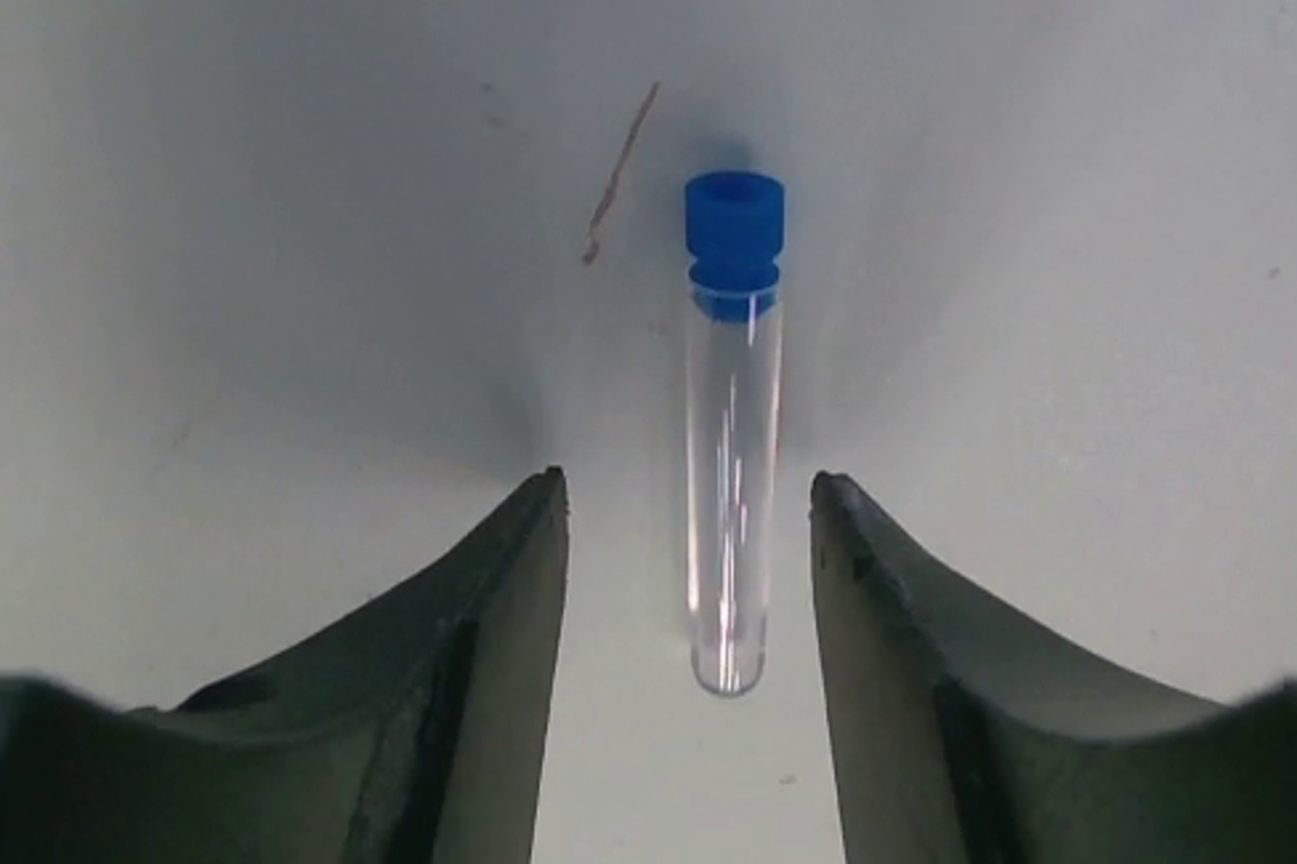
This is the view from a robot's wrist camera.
Q: How wide is the blue-capped tube, so I know how far to open the claw? Reply in plain English.
A: Edge to edge, the blue-capped tube spans 1.3cm.
